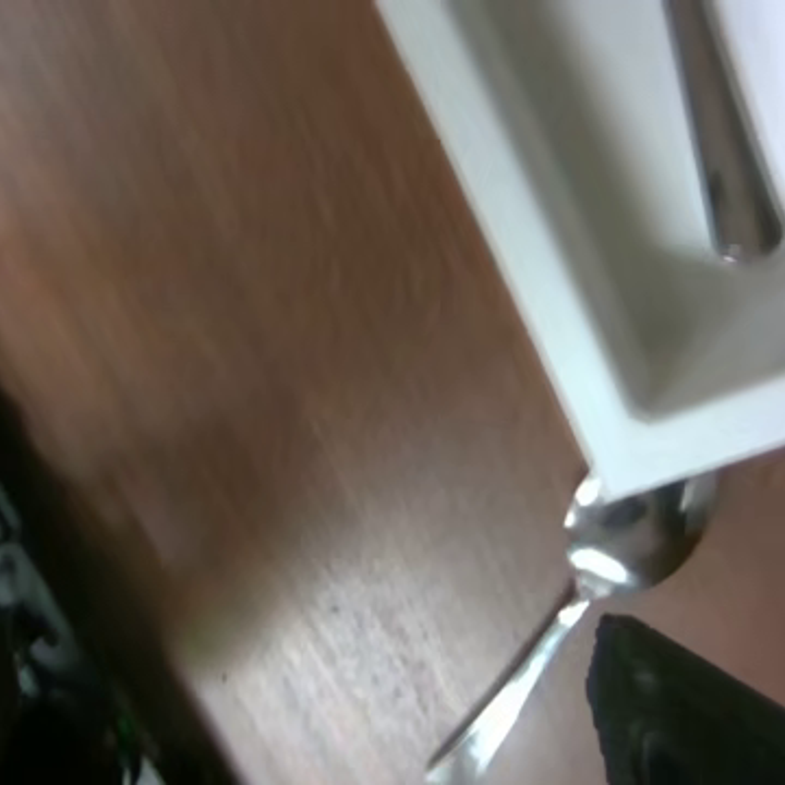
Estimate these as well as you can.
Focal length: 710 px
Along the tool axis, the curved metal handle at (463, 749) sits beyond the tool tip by one hundred thirty-five millimetres.
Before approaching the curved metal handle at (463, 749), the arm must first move seventy millimetres right and one hundred eighty-eight millimetres down.
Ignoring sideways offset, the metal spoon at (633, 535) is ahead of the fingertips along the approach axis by one hundred thirty-three millimetres.
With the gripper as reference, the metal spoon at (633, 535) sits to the right.
